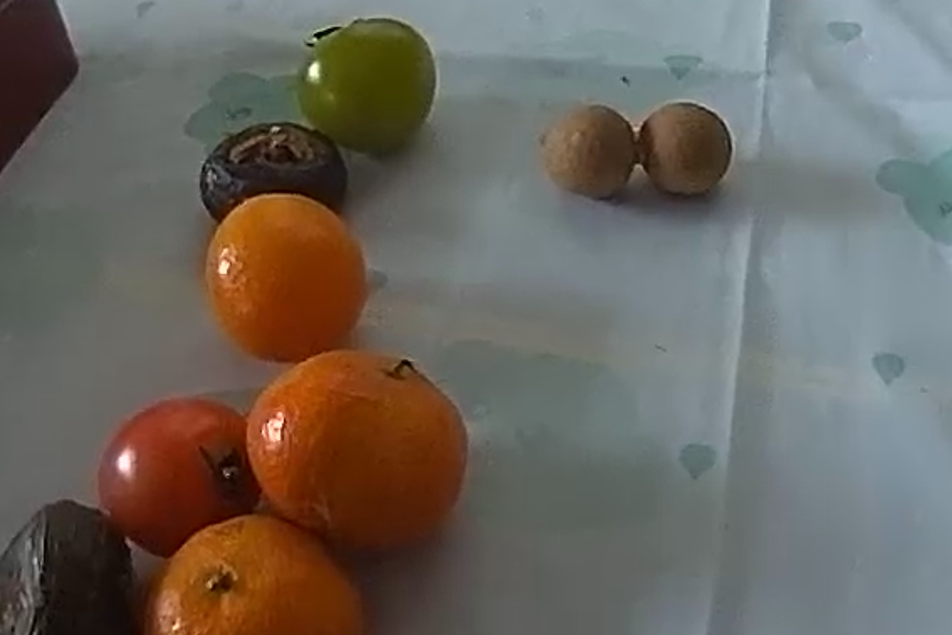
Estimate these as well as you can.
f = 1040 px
> Considering only the orange located at column 360, row 447 and the green tomato located at column 368, row 76, is the green tomato located at column 368, row 76 in the background or the foreground?
the background
> If the image were cropped to keep only x < width / 2, would the small dark fruit located at column 266, row 158 be cut out?
no
> After a quarter turn clockwise of the image, which of the green tomato located at column 368, row 76 or the orange located at column 360, row 447 lies closer to the left edge?
the orange
> With only the camera's flash as light, would the green tomato located at column 368, row 76 receive less flash light than the orange located at column 360, row 447?
yes
